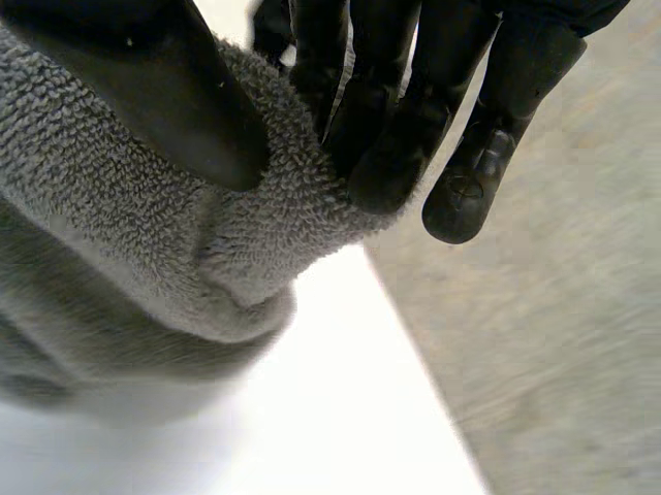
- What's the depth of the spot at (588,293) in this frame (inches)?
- 22 inches.
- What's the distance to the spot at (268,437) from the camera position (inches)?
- 13 inches.
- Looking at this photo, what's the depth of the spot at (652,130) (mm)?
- 575 millimetres.
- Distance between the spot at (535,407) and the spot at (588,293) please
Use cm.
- 17 centimetres.
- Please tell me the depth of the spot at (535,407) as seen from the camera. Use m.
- 0.56 metres.
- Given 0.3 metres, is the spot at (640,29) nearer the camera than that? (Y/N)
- N.
